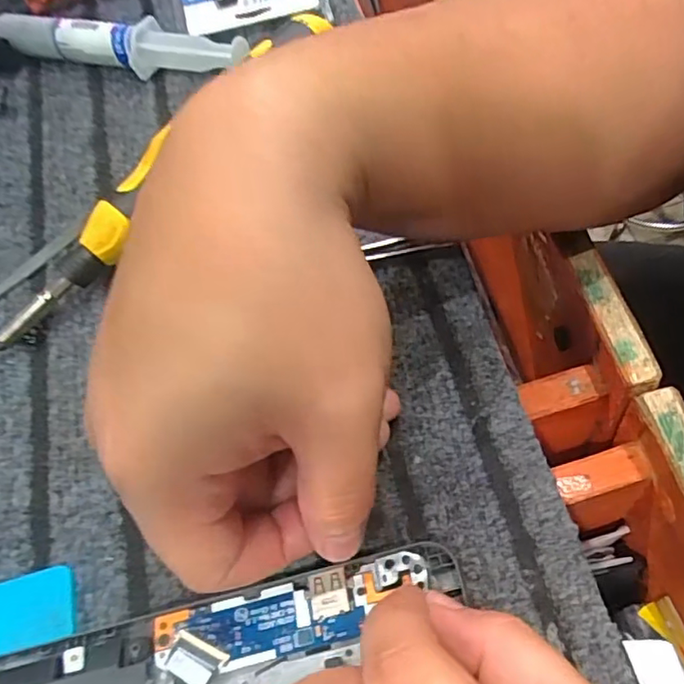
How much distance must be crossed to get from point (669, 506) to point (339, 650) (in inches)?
5.59

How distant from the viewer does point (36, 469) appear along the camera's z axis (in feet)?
0.87

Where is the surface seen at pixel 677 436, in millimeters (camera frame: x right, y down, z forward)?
(133, 37, 208)

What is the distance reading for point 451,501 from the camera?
0.704ft

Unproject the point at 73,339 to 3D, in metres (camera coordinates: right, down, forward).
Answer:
(-0.117, 0.002, 0.296)

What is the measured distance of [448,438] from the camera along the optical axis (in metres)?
0.23

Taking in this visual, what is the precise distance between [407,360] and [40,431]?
0.519ft

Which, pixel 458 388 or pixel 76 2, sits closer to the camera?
pixel 458 388

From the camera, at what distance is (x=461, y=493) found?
8.47 inches

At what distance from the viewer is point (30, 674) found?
210 mm

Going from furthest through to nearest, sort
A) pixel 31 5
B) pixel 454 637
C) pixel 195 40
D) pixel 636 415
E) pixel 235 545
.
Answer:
pixel 31 5 → pixel 195 40 → pixel 636 415 → pixel 235 545 → pixel 454 637

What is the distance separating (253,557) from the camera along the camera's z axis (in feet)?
0.63

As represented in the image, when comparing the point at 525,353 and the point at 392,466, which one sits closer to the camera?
the point at 392,466

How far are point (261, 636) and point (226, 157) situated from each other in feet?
0.49

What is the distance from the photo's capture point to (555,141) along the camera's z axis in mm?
204

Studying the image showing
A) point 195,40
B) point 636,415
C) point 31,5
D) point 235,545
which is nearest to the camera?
point 235,545

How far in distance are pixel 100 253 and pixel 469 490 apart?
0.20 m

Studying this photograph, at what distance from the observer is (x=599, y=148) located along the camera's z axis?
0.21 m

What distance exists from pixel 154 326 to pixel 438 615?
113 millimetres

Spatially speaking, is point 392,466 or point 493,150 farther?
point 392,466

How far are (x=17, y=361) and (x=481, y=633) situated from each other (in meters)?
0.24

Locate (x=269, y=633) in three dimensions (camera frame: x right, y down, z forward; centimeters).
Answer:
(-2.3, 10.0, 19.8)

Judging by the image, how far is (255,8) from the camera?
1.276ft
